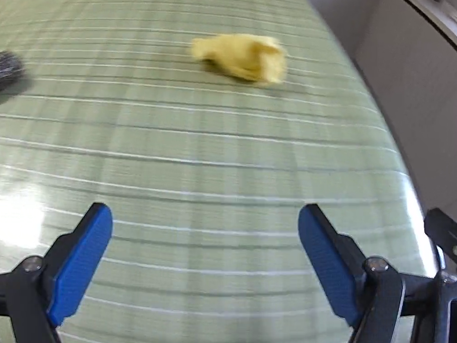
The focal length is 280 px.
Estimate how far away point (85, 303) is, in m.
0.154
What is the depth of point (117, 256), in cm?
18.1
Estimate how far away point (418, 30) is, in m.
1.086
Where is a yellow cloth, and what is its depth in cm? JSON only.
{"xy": [249, 57], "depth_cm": 29.5}
